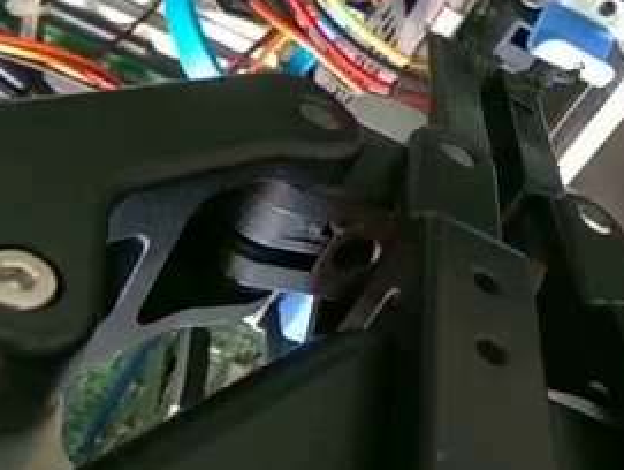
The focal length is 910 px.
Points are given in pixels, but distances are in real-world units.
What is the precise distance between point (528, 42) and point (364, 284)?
0.251ft

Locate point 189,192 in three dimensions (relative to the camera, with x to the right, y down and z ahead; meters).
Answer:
(-0.012, -0.005, 0.097)

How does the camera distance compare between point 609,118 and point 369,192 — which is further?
point 609,118

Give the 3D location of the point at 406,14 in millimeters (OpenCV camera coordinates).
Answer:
(22, -51, 206)

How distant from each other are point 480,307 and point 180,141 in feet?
0.116

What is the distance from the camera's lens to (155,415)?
363 mm

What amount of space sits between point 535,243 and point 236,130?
4.7 centimetres

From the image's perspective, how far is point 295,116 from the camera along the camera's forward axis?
111mm

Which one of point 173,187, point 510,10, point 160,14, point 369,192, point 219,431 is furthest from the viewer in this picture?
point 160,14

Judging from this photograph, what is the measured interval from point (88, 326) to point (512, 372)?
0.036 metres

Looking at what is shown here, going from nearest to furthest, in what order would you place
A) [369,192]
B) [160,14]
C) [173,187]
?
[173,187] < [369,192] < [160,14]

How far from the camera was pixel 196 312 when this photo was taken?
0.111 meters

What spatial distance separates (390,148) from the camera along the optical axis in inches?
4.81

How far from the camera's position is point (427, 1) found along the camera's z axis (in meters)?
0.195

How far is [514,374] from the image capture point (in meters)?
0.081

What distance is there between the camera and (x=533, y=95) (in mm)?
152

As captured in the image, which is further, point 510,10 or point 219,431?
point 510,10

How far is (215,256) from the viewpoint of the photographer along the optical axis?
0.113m

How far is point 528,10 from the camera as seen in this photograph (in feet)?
0.567

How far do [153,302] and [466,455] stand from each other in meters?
0.049

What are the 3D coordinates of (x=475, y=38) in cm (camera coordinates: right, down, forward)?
(3.3, -4.0, 18.1)

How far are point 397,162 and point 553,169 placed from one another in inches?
1.13

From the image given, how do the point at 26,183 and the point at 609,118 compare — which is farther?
the point at 609,118
